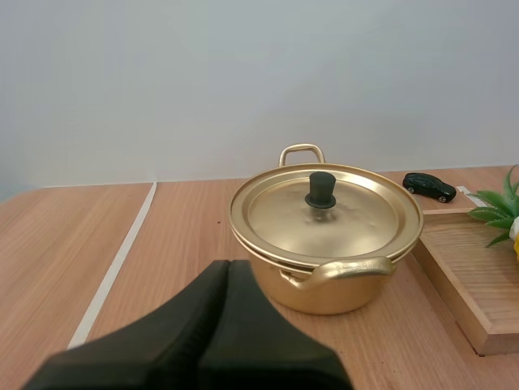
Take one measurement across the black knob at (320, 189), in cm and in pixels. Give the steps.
Real span ≈ 3.3 cm
Endpoints: (320, 209), (321, 171)
Apparent span = √((321 - 320)² + (209 - 171)²) = 38 px
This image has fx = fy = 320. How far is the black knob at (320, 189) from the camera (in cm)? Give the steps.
Depth = focal length · real span / apparent span = 320 · 3.3 / 38 = 27.8 cm
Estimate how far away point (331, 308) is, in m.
0.258
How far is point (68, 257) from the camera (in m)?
0.349
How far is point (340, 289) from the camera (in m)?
0.237
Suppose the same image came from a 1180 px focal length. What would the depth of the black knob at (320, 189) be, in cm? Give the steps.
Depth = focal length · real span / apparent span = 1180 · 3.3 / 38 = 102.5 cm
